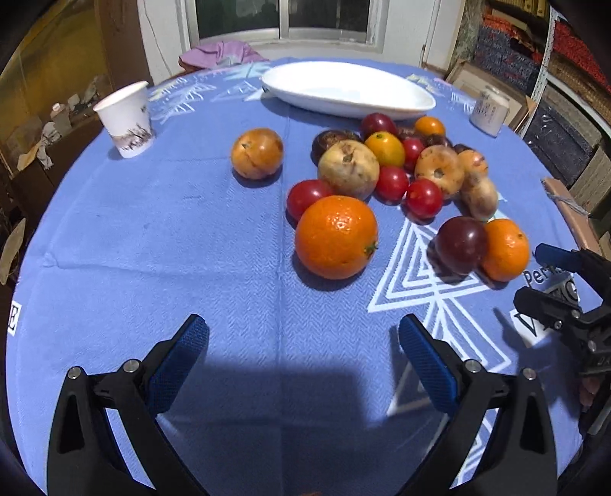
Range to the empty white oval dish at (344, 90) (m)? approximately 0.308 meters
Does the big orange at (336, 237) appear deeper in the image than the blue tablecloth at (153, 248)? nope
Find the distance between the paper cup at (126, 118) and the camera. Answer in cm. approximately 17.9 centimeters
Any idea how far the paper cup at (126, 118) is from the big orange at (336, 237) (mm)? approximately 270 millimeters
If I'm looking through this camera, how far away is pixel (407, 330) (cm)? approximately 10.0 centimeters
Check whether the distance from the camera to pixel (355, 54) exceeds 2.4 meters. nope
